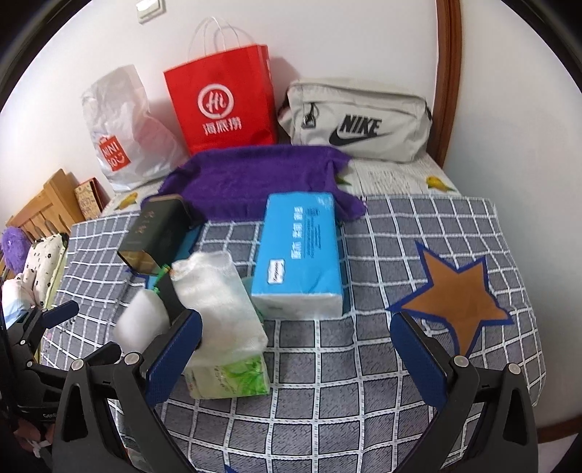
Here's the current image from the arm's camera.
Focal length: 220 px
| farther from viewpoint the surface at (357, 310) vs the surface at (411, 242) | The surface at (411, 242). |
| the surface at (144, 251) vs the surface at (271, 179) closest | The surface at (144, 251). |
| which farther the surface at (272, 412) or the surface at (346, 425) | The surface at (272, 412). |
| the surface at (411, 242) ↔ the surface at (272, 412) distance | 28.6 cm. |
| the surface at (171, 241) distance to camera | 30.3 cm. |
